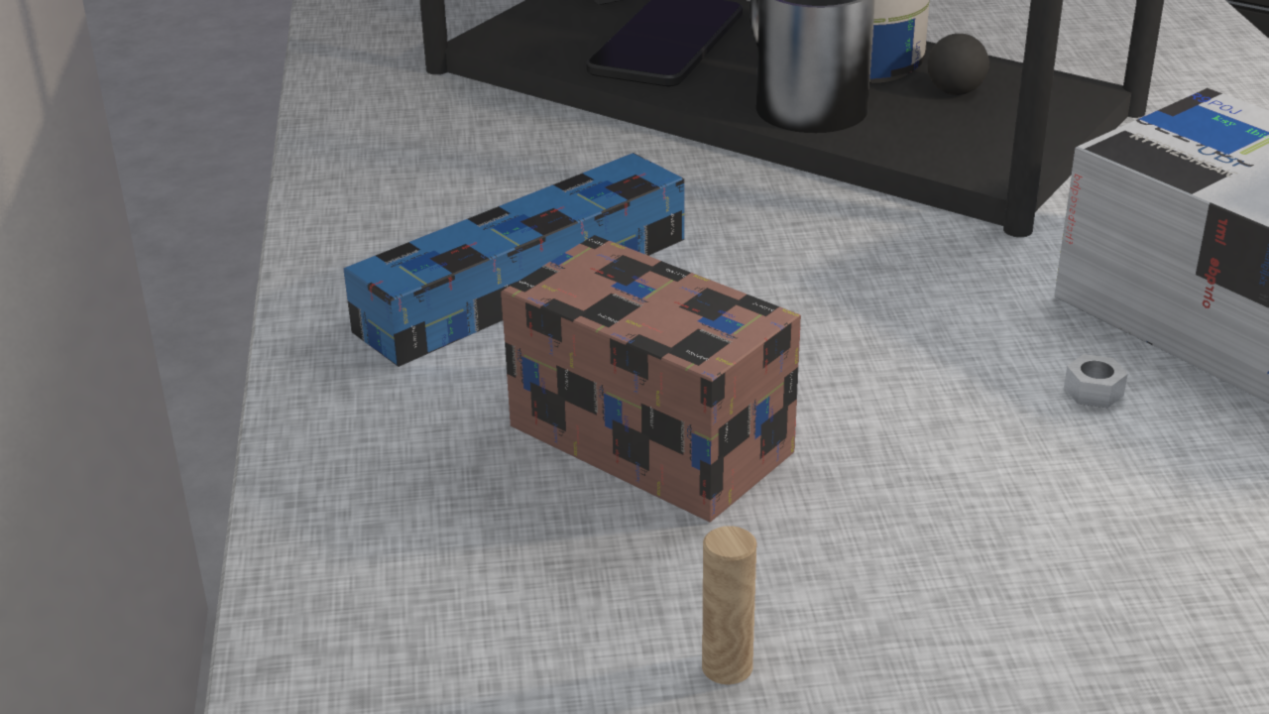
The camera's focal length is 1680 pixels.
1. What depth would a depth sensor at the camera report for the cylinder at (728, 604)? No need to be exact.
Estimated at 65 cm.
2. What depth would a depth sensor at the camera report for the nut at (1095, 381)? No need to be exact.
Estimated at 83 cm.
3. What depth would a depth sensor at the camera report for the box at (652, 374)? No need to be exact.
Estimated at 74 cm.
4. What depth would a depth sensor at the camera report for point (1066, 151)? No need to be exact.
Estimated at 103 cm.
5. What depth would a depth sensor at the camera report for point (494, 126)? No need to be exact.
Estimated at 111 cm.
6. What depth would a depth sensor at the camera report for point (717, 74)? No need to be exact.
Estimated at 114 cm.
